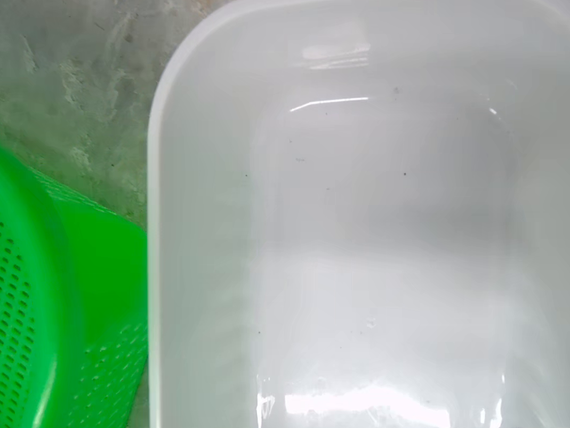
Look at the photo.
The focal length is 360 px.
In this image, the depth of the spot at column 297, row 287 is roughly 19.8 cm.
Between the spot at column 161, row 60 and the spot at column 453, row 132, the one that lies farther from the camera is the spot at column 161, row 60.
Comparing the spot at column 110, row 318 with the spot at column 8, row 62, the object at greater depth is the spot at column 8, row 62.
The range from the camera to the spot at column 433, row 250 is 16.8 cm.
Seen from the camera, the spot at column 240, row 16 lies at a depth of 14.7 cm.
